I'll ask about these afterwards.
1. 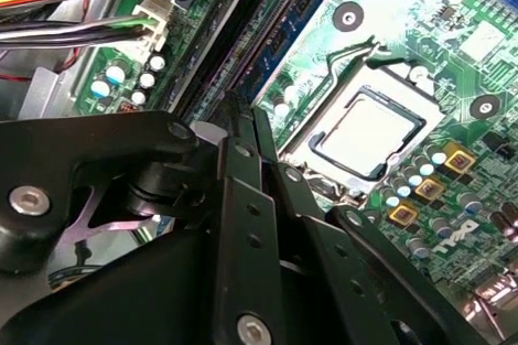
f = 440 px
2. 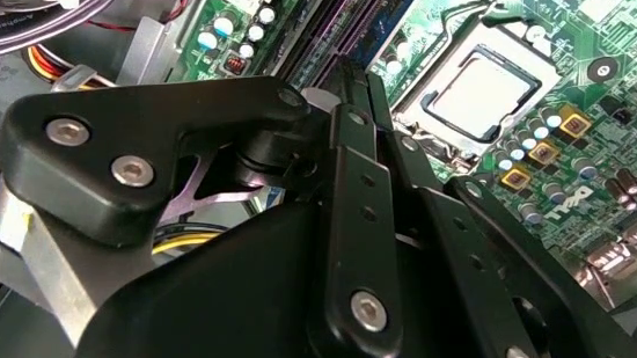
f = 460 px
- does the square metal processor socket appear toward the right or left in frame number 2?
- right
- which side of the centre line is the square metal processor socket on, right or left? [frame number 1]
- right
